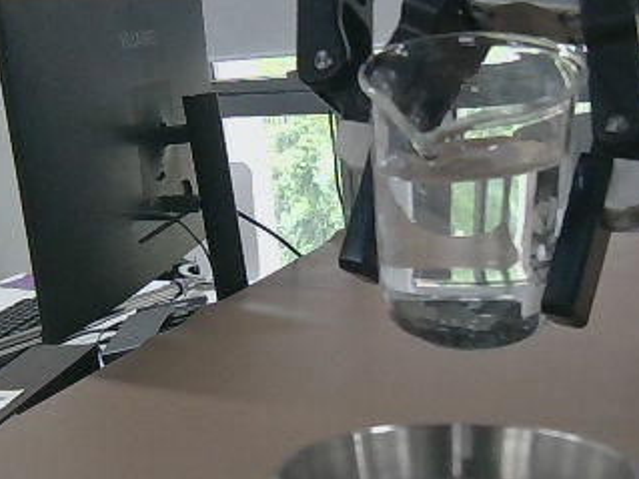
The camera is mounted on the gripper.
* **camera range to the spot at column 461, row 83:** 200 millimeters
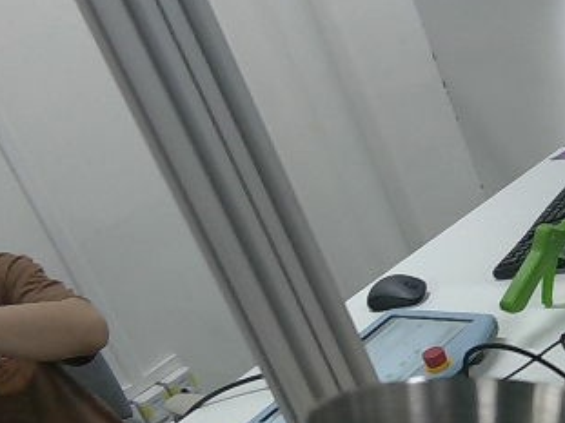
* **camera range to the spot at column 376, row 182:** 2824 millimeters
